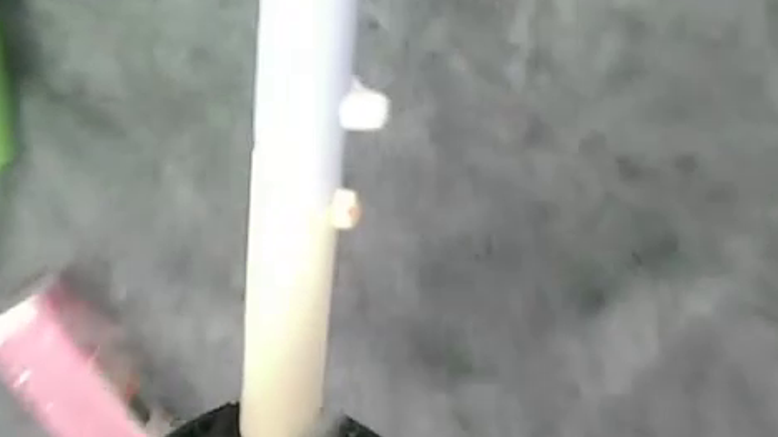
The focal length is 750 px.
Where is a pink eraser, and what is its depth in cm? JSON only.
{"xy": [52, 346], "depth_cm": 14.9}
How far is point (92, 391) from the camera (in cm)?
15.4
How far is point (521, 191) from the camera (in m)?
0.153
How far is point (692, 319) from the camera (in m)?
0.164
